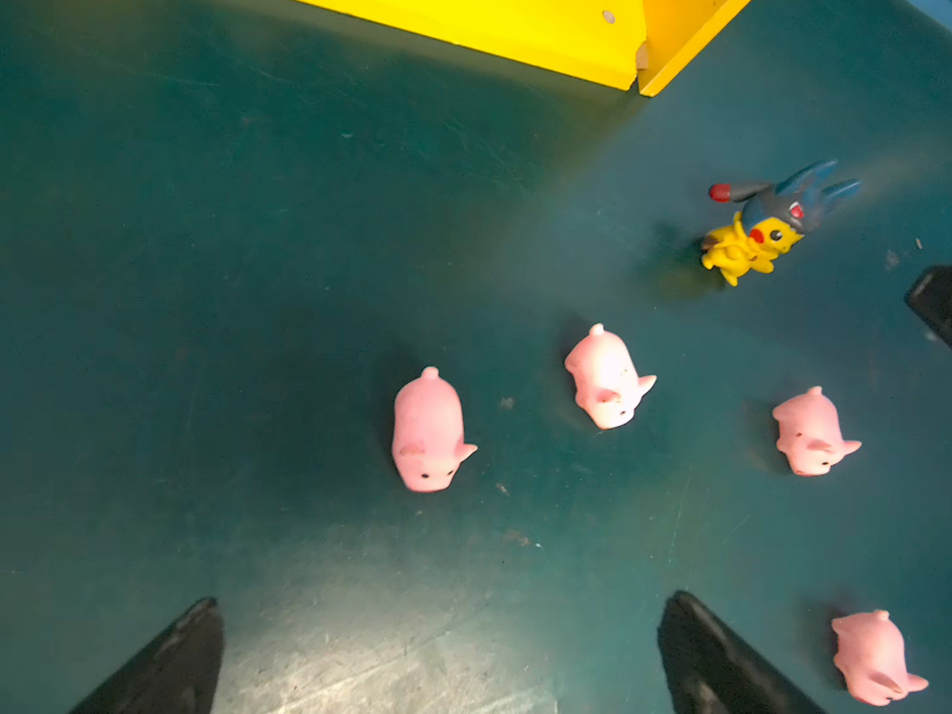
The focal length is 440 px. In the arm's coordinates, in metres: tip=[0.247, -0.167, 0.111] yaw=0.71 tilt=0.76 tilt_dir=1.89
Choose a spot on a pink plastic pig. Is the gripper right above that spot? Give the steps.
Pink plastic pig: pixel (869, 660)
Going straight down, the gripper lands at: (362, 536)
Offset right in the picture ≈ 0.278 m
Offset up in the picture ≈ -0.071 m
Picture right, in the arm's axes = (cos(yaw), sin(yaw)) = (cos(0.71), sin(0.71)) = (0.758, 0.652)
Picture up, in the arm's axes = (-sin(yaw), cos(yaw)) = (-0.652, 0.758)
Move = offset right · picture right + offset up · picture up = 0.278 · (0.758, 0.652) + (-0.071) · (-0.652, 0.758) = (0.257, 0.127) m
New position = tip + move = (0.247, -0.167) + (0.257, 0.127) = (0.504, -0.040) m
Length of the move = √(0.257² + 0.127²) = 0.287 m
Lined up (within 0.02 m)? 0.287 ≥ 0.02, so no
